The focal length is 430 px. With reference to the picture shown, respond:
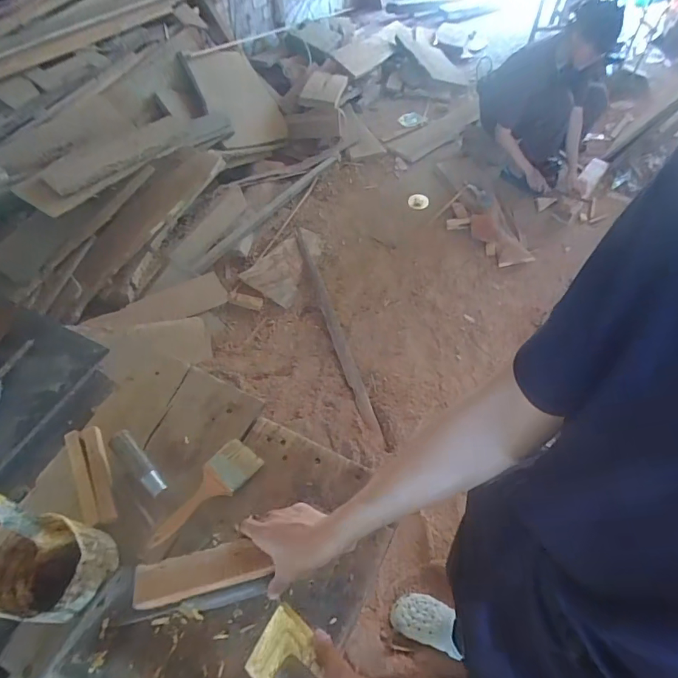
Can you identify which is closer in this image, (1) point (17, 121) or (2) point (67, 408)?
(2) point (67, 408)

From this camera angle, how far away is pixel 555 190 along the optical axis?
236.1 centimetres

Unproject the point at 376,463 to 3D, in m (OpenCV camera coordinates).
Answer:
(0.127, 0.418, 1.446)

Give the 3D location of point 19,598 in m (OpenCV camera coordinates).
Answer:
(-0.420, 0.341, 0.567)

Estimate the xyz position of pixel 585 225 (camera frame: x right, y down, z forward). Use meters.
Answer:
(1.282, -0.588, 2.244)

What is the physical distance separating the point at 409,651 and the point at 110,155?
1.874 m

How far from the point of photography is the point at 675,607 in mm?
248

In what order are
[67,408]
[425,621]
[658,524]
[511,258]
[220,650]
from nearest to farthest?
[658,524] → [220,650] → [67,408] → [425,621] → [511,258]

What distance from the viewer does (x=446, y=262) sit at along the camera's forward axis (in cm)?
207.8

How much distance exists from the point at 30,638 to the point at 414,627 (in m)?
0.921

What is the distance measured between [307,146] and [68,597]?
2.467m

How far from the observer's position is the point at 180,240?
72.52 inches

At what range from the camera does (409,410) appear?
63.48 inches

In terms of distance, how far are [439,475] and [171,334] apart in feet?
4.607

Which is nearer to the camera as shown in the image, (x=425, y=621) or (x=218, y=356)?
(x=425, y=621)

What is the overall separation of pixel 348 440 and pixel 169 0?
2.149 meters

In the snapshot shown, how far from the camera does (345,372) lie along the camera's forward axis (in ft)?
5.760

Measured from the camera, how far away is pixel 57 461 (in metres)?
0.701

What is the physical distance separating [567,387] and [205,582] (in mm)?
488

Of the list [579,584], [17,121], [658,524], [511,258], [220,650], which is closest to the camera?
[658,524]

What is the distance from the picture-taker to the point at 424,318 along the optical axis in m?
1.923

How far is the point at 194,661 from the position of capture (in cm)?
55.9

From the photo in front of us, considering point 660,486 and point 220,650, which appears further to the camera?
point 220,650
